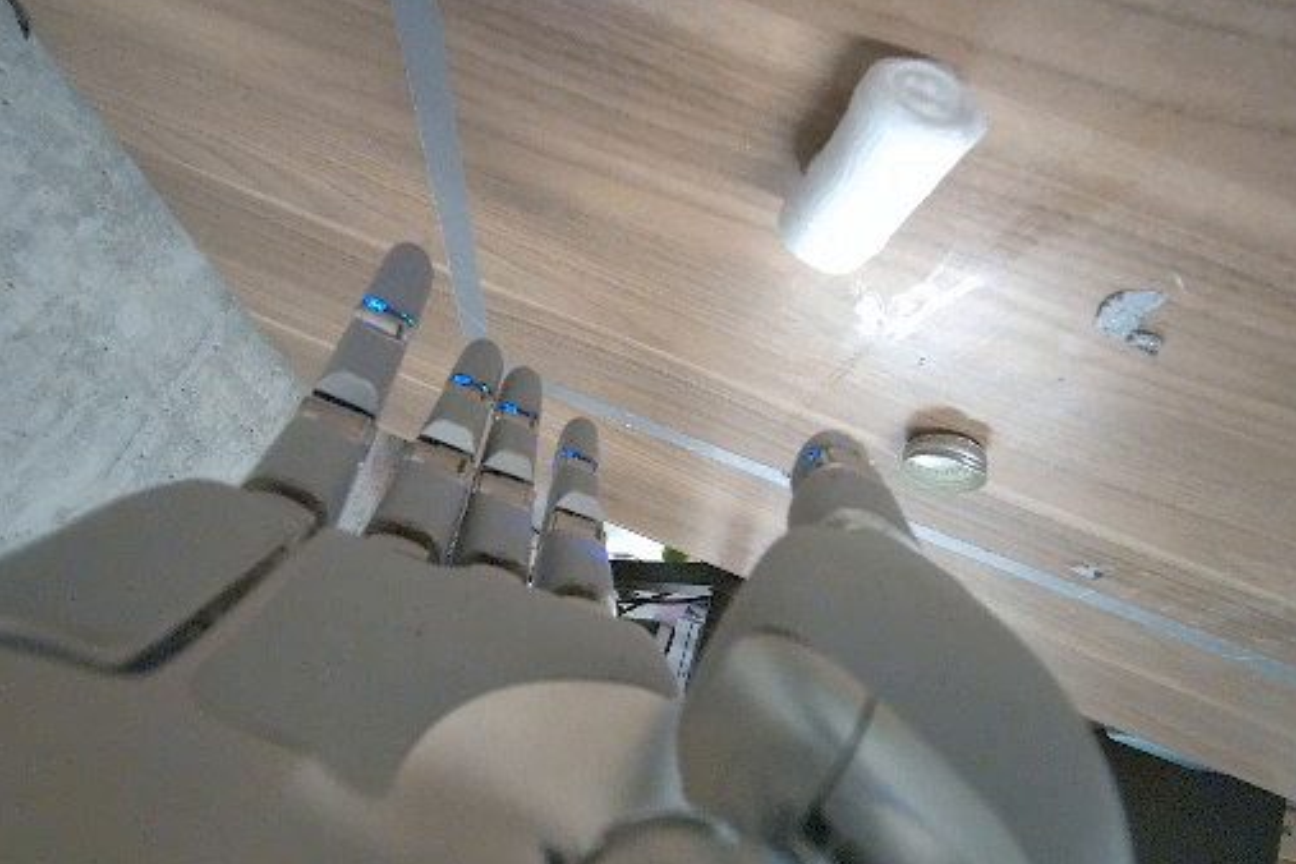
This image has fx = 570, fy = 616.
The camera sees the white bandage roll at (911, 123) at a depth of 14.3 cm.
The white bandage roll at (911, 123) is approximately 3.0 cm in width.
